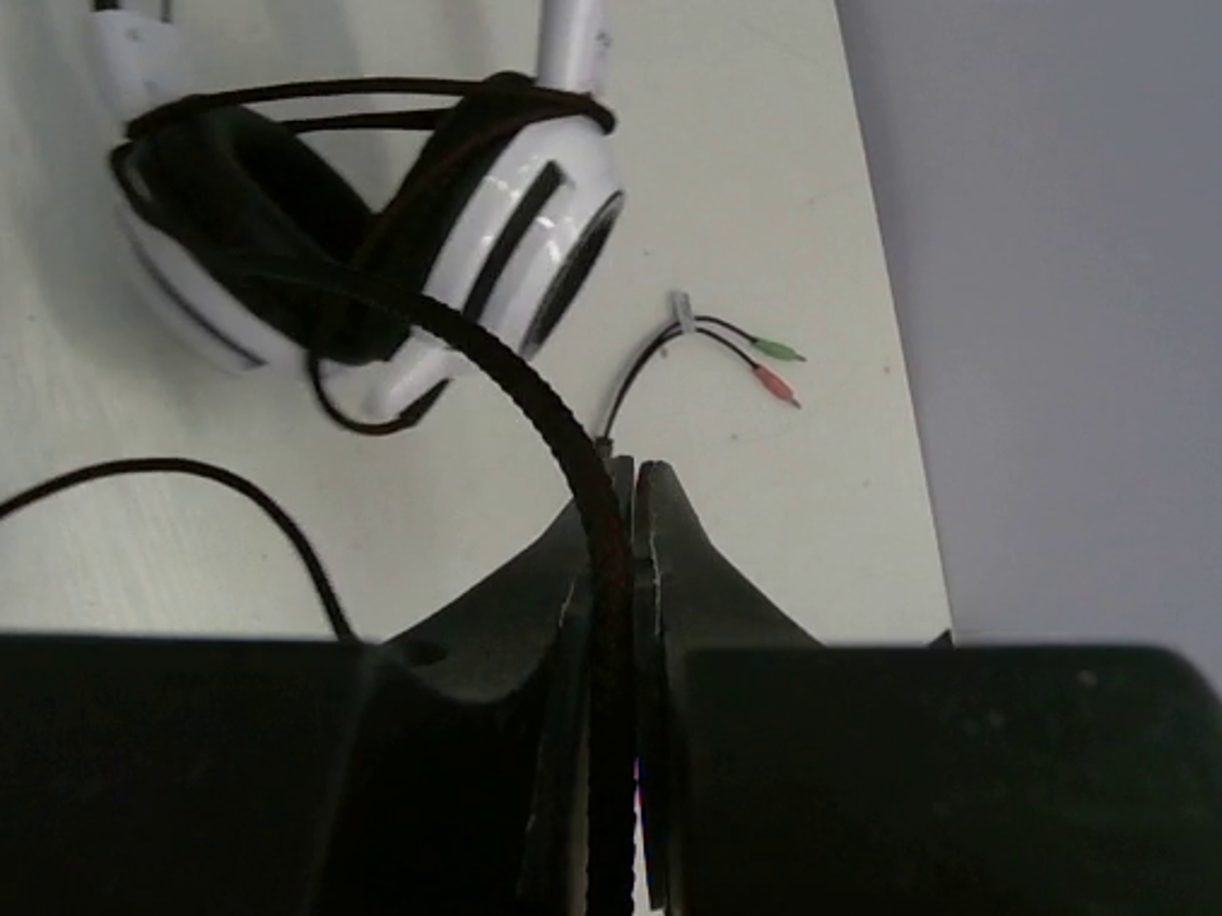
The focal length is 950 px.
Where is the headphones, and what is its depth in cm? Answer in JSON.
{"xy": [497, 218], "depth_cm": 25.8}
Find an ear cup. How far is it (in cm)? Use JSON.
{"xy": [230, 179], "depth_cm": 26.8}
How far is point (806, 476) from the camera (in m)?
0.61
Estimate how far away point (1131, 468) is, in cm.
58.7
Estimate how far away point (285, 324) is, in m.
0.27
